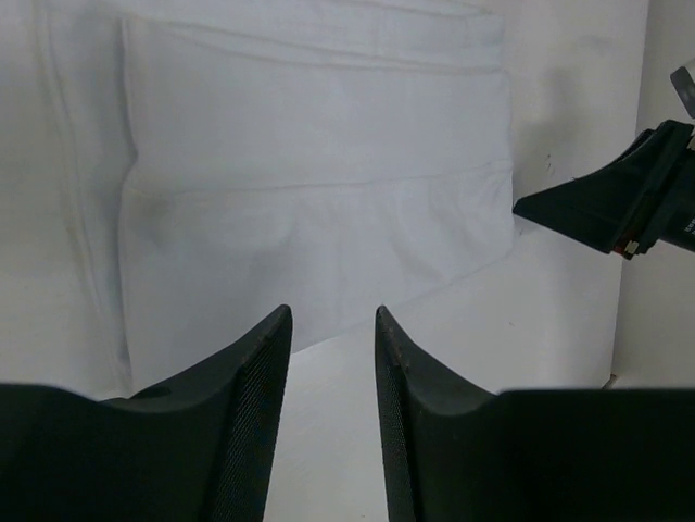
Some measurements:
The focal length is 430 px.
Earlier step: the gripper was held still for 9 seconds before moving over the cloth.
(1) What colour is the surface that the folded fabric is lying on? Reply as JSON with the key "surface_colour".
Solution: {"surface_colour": "white"}
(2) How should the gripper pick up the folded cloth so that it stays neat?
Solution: Pinch all the layers together at a folded edge and lift slowly so it doesn't unfold.
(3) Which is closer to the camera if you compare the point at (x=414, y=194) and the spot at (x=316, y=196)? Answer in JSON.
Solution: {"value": "spot at (x=316, y=196)"}
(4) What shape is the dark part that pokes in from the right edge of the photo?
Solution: Tapered to a point
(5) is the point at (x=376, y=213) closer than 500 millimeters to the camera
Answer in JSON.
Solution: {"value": true}
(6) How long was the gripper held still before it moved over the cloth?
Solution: 9 seconds
